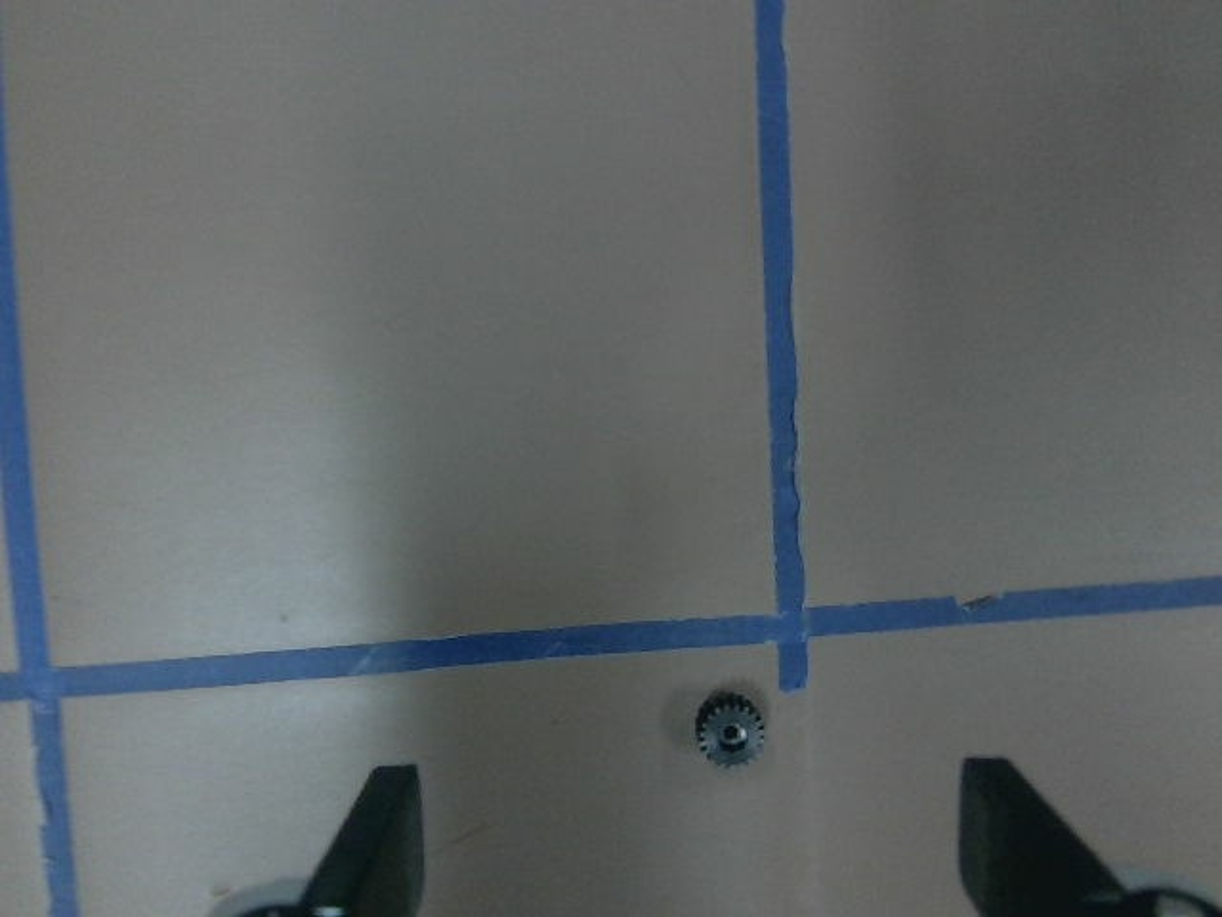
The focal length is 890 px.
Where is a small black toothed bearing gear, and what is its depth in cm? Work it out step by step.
Location: (728, 721)
Endpoints: (730, 692), (730, 767)
Apparent span = 767 - 692 = 75 px
Physical span ≈ 2.4 cm
Depth = focal length * physical span / apparent span = 890 * 2.4 / 75 = 28.5 cm
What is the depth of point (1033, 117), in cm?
28.5
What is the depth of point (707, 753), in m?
0.28
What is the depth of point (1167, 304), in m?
0.29
